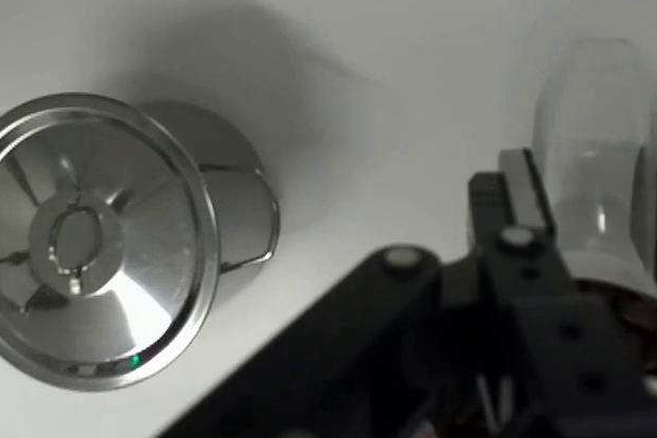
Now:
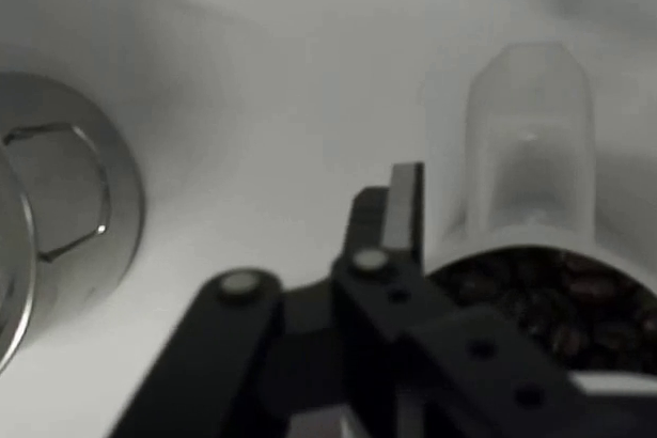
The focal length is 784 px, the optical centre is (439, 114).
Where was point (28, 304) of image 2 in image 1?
[205, 306]
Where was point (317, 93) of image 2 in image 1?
[433, 153]
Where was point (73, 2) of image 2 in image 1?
[236, 49]
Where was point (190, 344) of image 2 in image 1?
on the gripper
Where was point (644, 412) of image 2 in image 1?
on the gripper
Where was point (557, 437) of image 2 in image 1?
on the gripper
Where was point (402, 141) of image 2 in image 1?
hidden
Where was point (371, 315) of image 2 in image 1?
on the gripper
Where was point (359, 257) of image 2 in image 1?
on the gripper
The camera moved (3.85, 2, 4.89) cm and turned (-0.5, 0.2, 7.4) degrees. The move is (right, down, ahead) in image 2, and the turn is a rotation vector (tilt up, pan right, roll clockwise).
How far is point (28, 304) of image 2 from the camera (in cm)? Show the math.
In image 1: (205, 306)
Lens distortion: small
Corrected for the turn = (205, 306) rotated by (0.5, -0.2, -7.4) degrees = (229, 328)
Parallax in x = 229 - 28 = 201 px
Pixels from centre = 229 - 439 = -210 px
Depth = (focal length * move right - pixels from centre * move ahead) / parallax = (784 * 3.85 - (-210) * 4.89) / 201 = (3018.4 - (-1026.9)) / 201 = 4045.3 / 201 = 20.1 cm
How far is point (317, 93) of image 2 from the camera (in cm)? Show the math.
In image 1: (433, 153)
Lens distortion: small
Corrected for the turn = (433, 153) rotated by (0.5, -0.2, -7.4) degrees = (435, 147)
Parallax in x = 435 - 317 = 118 px
Pixels from centre = 435 - 439 = -4 px
Depth = (focal length * move right - pixels from centre * move ahead) / parallax = (784 * 3.85 - (-4) * 4.89) / 118 = (3018.4 - (-19.56)) / 118 = 3037.96 / 118 = 25.7 cm
